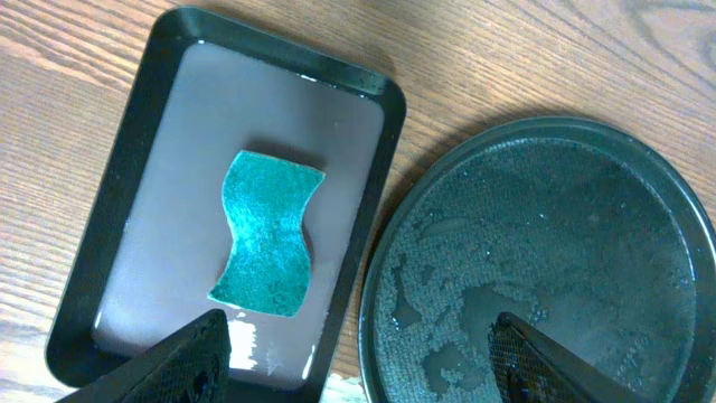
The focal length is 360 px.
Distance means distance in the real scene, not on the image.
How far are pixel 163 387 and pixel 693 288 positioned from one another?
47.6 centimetres

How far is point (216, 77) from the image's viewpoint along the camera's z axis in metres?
0.29

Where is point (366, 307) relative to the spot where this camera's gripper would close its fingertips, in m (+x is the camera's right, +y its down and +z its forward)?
(0.006, 0.052, 0.202)

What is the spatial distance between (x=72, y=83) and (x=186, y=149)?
9.7 centimetres

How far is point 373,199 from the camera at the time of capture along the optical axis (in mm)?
288

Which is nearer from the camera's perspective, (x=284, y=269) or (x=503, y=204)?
(x=284, y=269)

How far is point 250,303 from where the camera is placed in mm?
265

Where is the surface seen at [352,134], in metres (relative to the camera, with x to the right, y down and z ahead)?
(-0.006, -0.057, 0.307)

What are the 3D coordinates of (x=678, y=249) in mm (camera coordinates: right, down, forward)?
(318, 47, 359)

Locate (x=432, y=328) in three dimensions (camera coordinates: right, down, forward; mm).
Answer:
(63, 111, 318)

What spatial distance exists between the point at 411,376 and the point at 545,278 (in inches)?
6.03

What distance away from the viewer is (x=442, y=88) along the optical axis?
324 millimetres

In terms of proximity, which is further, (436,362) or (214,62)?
(436,362)

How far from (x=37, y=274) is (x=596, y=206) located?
477 millimetres

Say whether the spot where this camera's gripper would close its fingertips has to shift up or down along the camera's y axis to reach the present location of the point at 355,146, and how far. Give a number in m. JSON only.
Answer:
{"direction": "up", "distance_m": 0.081}

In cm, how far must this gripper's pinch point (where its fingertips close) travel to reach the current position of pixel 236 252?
19.4

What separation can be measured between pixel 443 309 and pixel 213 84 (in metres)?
0.27

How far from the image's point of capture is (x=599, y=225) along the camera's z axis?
345 millimetres

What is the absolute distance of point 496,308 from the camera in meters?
0.33

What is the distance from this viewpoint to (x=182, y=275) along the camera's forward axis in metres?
0.28

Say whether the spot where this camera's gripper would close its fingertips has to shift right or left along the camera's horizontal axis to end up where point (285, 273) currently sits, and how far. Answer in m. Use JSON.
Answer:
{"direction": "left", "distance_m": 0.055}

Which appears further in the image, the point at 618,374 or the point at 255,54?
the point at 618,374

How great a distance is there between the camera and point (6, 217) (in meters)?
0.27

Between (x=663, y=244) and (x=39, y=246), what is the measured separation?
0.55 metres

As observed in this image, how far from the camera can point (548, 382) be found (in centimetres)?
7.0
